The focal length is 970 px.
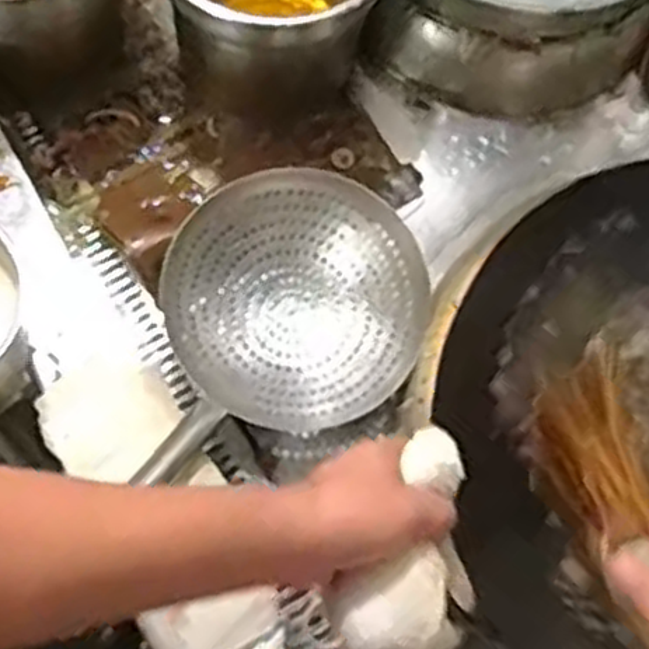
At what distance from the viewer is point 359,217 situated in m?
0.889

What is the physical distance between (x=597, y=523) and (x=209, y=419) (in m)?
0.313

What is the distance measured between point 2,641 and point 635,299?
1.770 feet

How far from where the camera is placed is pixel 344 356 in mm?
874

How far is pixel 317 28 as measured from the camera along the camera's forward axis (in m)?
0.817

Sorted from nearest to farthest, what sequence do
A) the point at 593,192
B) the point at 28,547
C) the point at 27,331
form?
1. the point at 28,547
2. the point at 593,192
3. the point at 27,331

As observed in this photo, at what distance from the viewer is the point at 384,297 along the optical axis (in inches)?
34.57

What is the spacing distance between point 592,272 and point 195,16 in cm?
40.8

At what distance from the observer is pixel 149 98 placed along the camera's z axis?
957 millimetres

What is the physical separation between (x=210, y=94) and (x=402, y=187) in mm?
217

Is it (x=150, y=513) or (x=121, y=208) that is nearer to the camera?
(x=150, y=513)

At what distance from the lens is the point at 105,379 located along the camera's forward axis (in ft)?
2.693

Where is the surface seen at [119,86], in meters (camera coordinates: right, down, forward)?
(-0.205, -0.239, 0.950)

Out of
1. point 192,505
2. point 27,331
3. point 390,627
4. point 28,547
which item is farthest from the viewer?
point 27,331

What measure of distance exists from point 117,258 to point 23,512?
18.99 inches

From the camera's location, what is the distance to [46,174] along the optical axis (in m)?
0.925

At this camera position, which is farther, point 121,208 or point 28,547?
point 121,208

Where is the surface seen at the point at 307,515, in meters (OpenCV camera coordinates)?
(-0.010, 0.100, 0.529)

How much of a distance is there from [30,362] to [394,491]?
38.1cm

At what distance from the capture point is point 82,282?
2.888 ft

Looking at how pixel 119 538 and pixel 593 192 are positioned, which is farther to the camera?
pixel 593 192

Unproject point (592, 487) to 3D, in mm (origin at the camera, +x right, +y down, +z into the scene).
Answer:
(173, 104, 660)

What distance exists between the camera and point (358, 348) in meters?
0.875
